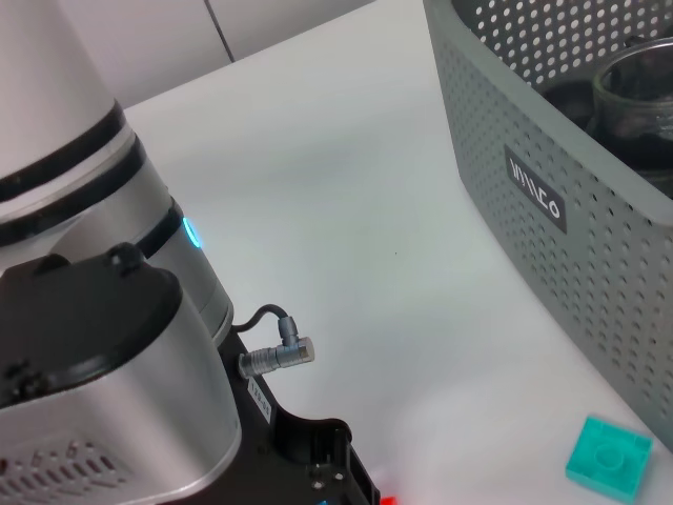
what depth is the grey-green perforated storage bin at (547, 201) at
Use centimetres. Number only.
29.9
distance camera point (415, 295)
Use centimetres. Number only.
41.8
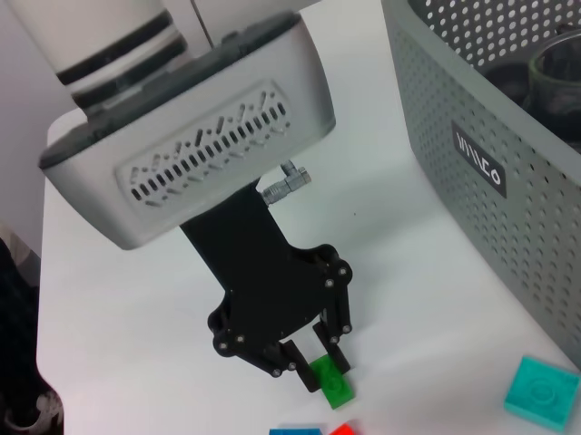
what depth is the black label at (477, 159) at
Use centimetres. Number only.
30.4
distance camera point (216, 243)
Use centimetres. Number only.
25.3
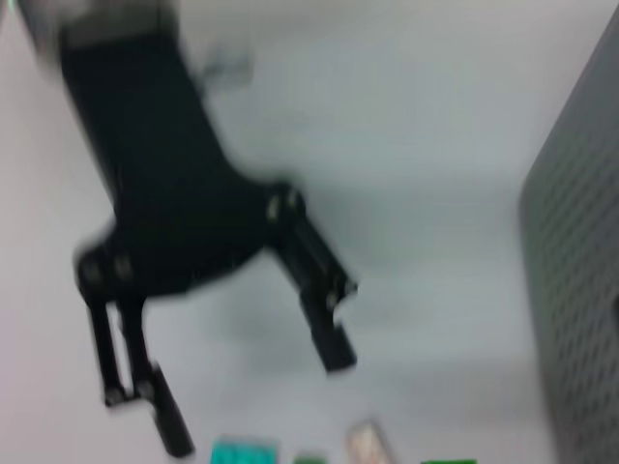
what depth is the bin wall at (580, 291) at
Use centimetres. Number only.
28.0
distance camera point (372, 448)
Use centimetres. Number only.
28.7
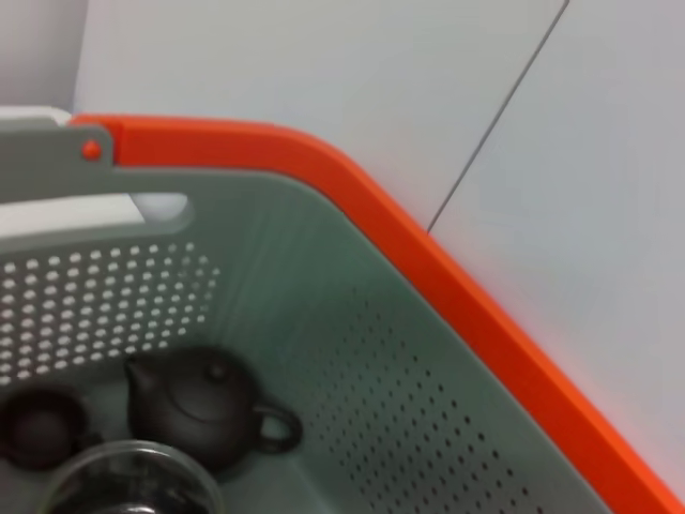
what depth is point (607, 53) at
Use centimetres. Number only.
25.6
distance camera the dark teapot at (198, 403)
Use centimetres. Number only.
37.1
